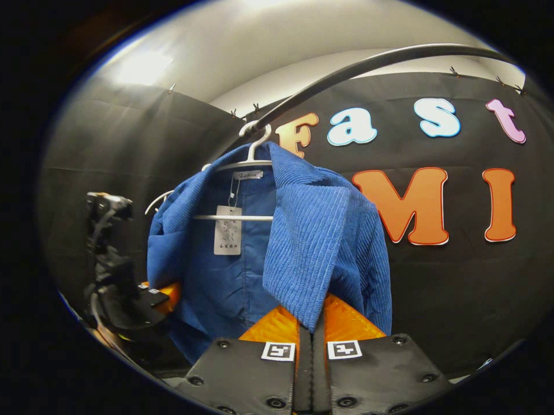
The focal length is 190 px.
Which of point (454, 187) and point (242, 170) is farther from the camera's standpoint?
point (454, 187)

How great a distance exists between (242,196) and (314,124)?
2.692ft

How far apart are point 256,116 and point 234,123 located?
0.600 ft

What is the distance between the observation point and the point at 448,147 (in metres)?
0.453

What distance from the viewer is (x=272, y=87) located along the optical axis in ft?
5.106

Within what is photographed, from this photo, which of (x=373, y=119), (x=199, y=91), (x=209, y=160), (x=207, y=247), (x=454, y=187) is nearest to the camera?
(x=207, y=247)

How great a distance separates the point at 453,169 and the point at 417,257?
1.378 ft

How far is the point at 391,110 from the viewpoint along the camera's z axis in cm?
63.5

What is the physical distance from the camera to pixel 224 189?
32.0cm

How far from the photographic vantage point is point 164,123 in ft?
2.801

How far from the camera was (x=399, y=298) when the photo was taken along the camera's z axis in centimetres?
52.3

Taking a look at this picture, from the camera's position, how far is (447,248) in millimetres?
431

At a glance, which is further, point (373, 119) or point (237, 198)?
point (373, 119)

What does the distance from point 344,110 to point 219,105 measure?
2.279 m

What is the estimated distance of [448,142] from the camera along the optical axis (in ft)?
1.478

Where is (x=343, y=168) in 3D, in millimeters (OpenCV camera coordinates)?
(291, -204, 770)

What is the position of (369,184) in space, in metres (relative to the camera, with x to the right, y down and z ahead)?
(0.373, -0.112, 0.677)

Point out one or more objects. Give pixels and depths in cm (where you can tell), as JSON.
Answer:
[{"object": "paper tag", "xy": [227, 230], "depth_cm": 31.7}, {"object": "jacket", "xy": [306, 248]}, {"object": "dark rail", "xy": [375, 57]}]
